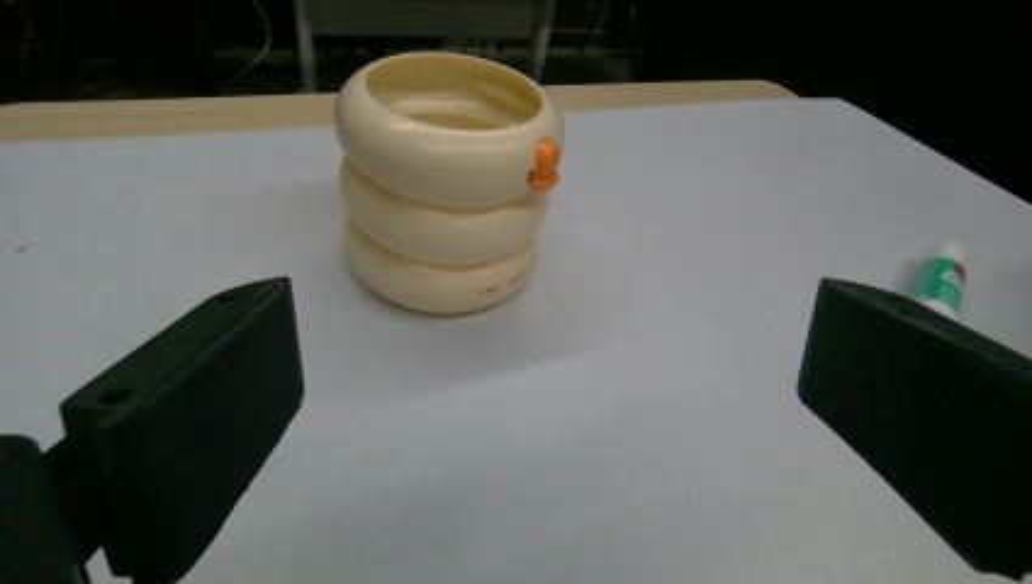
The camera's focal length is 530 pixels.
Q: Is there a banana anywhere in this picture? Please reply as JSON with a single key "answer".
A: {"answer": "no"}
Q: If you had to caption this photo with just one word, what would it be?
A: Tabletop
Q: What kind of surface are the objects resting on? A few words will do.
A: A table with a white top
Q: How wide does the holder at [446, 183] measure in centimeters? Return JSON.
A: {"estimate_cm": 9.6}
